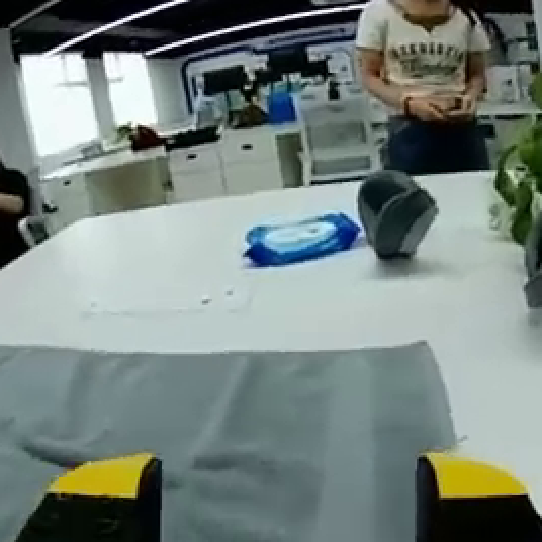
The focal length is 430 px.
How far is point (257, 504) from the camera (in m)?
0.260
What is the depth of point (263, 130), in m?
2.895
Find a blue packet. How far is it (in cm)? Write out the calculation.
Pixel: (278, 243)
Opposite edges: (248, 249), (358, 230)
Span in pixels = √((358 − 248)² + (249 − 230)²) = 112 px
Physical span ≈ 17.1 cm
Depth = focal length × physical span / span in pixels = 430 × 17.1 / 112 = 65.7 cm
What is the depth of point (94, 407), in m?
0.385
